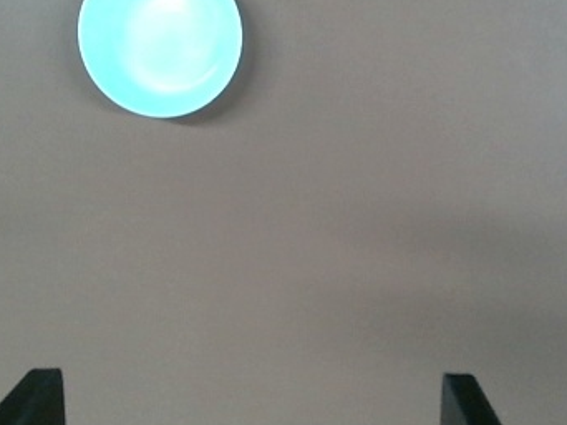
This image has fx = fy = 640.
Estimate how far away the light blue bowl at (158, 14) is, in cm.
47.5
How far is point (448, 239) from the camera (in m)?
0.540
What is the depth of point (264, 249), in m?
0.538
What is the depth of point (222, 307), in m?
0.545
